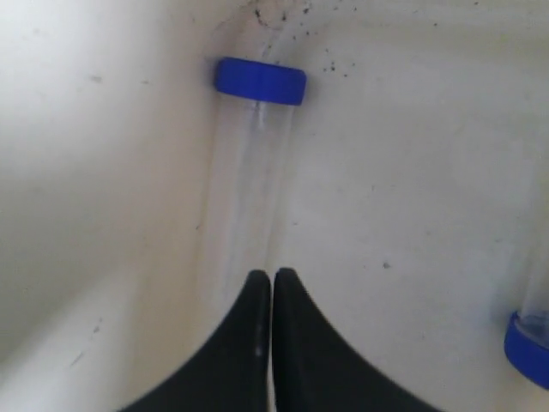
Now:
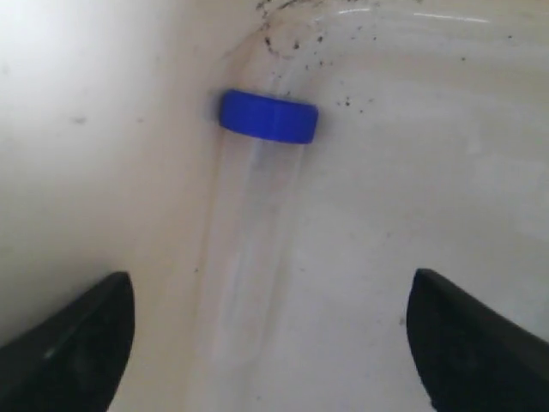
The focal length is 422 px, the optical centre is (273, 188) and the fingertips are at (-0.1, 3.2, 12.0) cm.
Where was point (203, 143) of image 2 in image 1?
[202, 107]
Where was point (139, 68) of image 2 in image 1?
[144, 33]
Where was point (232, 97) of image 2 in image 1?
[226, 63]
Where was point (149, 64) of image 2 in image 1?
[153, 30]
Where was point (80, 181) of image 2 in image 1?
[98, 135]
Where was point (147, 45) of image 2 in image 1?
[151, 12]
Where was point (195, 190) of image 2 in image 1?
[195, 149]
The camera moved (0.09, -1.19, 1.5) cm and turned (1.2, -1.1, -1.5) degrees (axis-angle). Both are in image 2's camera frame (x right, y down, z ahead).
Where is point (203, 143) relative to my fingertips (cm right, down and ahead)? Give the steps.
In image 1: (202, 107)
Lens distortion: small
Corrected for the turn = (202, 107) rotated by (-1.2, 1.1, 1.5) degrees = (213, 115)
Shift in y = 115 − 143 = -28 px
Pixels from centre = 115 − 188 = -73 px
Depth = (focal length × move down − pixels from centre × move ahead) ÷ shift = (422 × (-1.19) − (-73) × 1.5) ÷ (-28) = (-502.18 − (-109.5)) ÷ (-28) = -392.68 ÷ (-28) = 14.0 cm
Right of the camera = (x − centre x) × depth ÷ focal length = (203 − 273) × 14.0 ÷ 422 = -2.3 cm
Down from the camera = (y − centre y) × depth ÷ focal length = (143 − 188) × 14.0 ÷ 422 = -1.5 cm
Offset = (right, down, depth) − fingertips = (-2.3, -1.5, 14.0) − (-0.1, 3.2, 12.0) = (-2.2, -4.7, 2.0) cm
Is that point where the fingertips would close? no
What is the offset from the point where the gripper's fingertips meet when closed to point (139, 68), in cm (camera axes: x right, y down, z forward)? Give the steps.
In image 1: (144, 33)
Lens distortion: small
Corrected for the turn = (144, 33) rotated by (-1.2, 1.1, 1.5) degrees = (158, 41)
Shift in y = 41 − 68 = -27 px
Pixels from centre = 41 − 188 = -147 px
Depth = (focal length × move down − pixels from centre × move ahead) ÷ shift = (422 × (-1.19) − (-147) × 1.5) ÷ (-27) = (-502.18 − (-220.5)) ÷ (-27) = -281.68 ÷ (-27) = 10.4 cm
Right of the camera = (x − centre x) × depth ÷ focal length = (139 − 273) × 10.4 ÷ 422 = -3.3 cm
Down from the camera = (y − centre y) × depth ÷ focal length = (68 − 188) × 10.4 ÷ 422 = -3.0 cm
Offset = (right, down, depth) − fingertips = (-3.3, -3.0, 10.4) − (-0.1, 3.2, 12.0) = (-3.2, -6.2, -1.6) cm
Is that point where the fingertips would close? no
